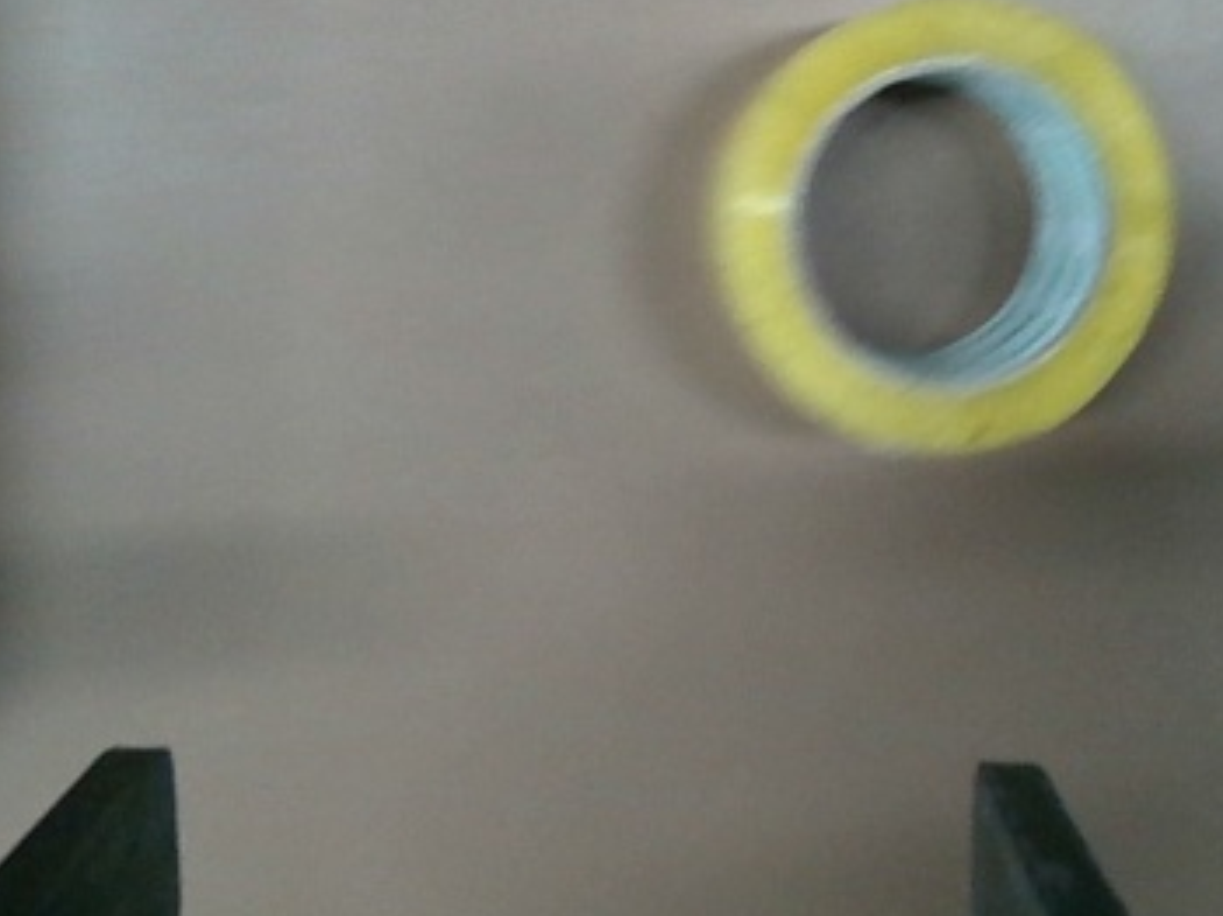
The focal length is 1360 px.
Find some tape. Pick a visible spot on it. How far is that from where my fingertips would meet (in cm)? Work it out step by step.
Where the fingertips would meet: pixel (576, 835), depth ≈ 16.4 cm
Tape: pixel (1074, 117), depth ≈ 34.3 cm
Forward = object depth - fingertip depth = 34.3 - 16.4 = 17.9 cm
Right of the fingertips ≈ 11.5 cm
Down from the fingertips ≈ -11.4 cm
Straight-line distance = √(forward² + right² + down²) = √(17.9² + 11.5² + (-11.4)²) = 24.1 cm
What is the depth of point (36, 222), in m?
0.35
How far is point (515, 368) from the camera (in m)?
0.37
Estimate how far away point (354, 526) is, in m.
0.37
